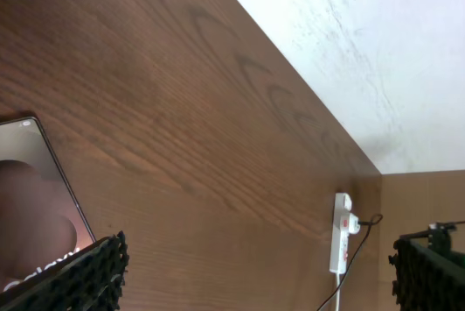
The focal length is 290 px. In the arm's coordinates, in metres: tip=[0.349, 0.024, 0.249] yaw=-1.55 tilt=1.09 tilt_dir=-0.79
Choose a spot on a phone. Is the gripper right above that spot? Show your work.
Phone: at (38, 231)
Going straight down, the gripper lands at: (24, 226)
Offset right in the picture ≈ 0.011 m
Offset up in the picture ≈ -0.004 m
Picture right, in the arm's axes = (cos(yaw), sin(yaw)) = (cos(-1.55), sin(-1.55)) = (0.021, -1.000)
Picture up, in the arm's axes = (-sin(yaw), cos(yaw)) = (1.000, 0.021)
Move = offset right × picture right + offset up × picture up = 0.011 × (0.021, -1.000) + (-0.004) × (1.000, 0.021) = (-0.004, -0.011) m
New position = tip + move = (0.349, 0.024) + (-0.004, -0.011) = (0.345, 0.013) m
Distance to move = √((-0.004)² + (-0.011)²) = 0.012 m
Lined up (within 0.02 m)? 0.012 < 0.02, so yes
